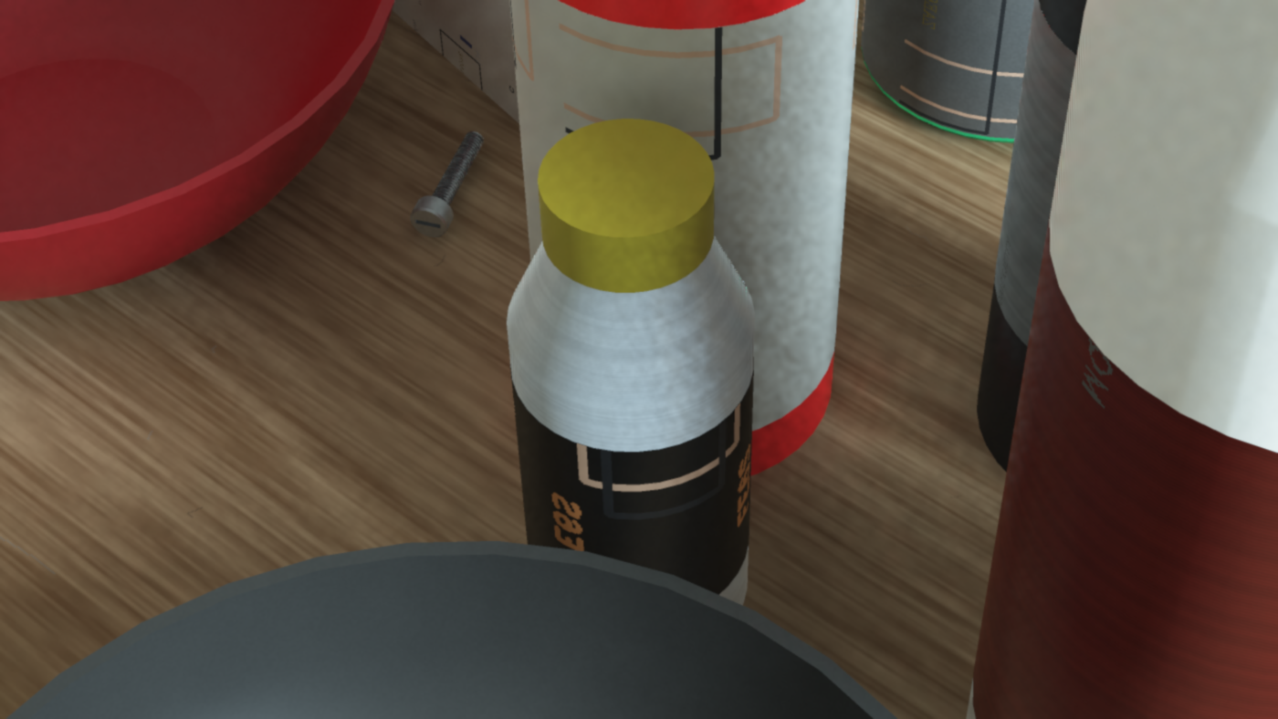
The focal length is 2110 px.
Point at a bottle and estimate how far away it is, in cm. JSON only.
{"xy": [634, 360], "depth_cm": 36.3}
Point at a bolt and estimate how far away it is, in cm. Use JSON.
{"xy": [436, 206], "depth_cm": 50.5}
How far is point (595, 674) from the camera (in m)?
0.38
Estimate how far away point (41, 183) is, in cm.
52.1
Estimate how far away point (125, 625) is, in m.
0.43
